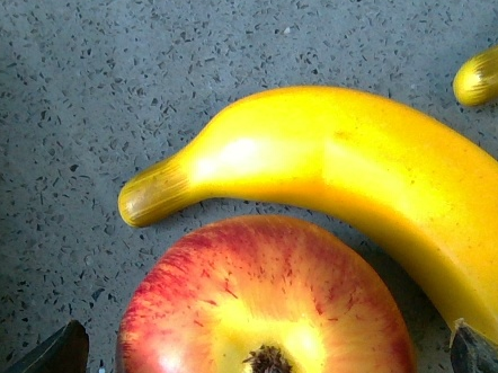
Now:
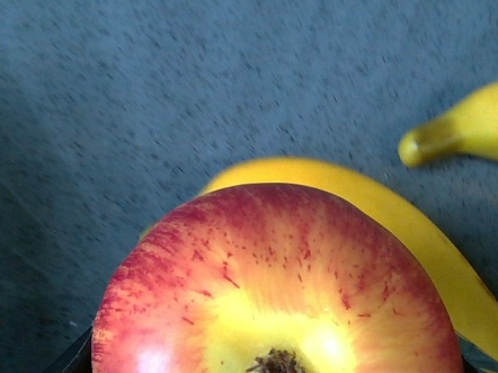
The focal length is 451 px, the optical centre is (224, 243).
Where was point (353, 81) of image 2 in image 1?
[393, 0]
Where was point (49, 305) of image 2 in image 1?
[2, 279]
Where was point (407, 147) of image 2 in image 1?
[466, 79]
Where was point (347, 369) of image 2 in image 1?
moved
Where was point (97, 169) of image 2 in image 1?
[67, 107]
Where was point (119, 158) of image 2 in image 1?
[96, 93]
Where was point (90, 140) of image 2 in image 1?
[59, 70]
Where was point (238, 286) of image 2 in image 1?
moved
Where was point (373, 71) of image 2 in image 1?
out of view
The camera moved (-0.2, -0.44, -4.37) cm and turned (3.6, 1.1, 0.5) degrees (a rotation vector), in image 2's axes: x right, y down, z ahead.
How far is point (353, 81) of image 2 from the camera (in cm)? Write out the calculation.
In image 1: (393, 0)
Lens distortion: small
Corrected for the turn = (393, 0) rotated by (-3.6, -1.1, -0.5) degrees = (376, 36)
Shift in y = 36 - 81 = -45 px
Pixels from centre = 36 - 243 = -207 px
Depth = (focal length × move down - pixels from centre × move ahead) / shift = (451 × (-0.44) - (-207) × (-4.37)) / (-45) = (-198.44 - 904.59) / (-45) = -1103.03 / (-45) = 24.5 cm
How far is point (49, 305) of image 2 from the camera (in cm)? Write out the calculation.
In image 1: (2, 279)
Lens distortion: small
Corrected for the turn = (2, 279) rotated by (-3.6, -1.1, -0.5) degrees = (-10, 310)
Shift in x = -10 - 49 = -59 px
Pixels from centre = -10 - 224 = -234 px
Depth = (focal length × move right - pixels from centre × move ahead) / shift = (451 × (-0.2) - (-234) × (-4.37)) / (-59) = (-90.2 - 1022.58) / (-59) = -1112.78 / (-59) = 18.9 cm
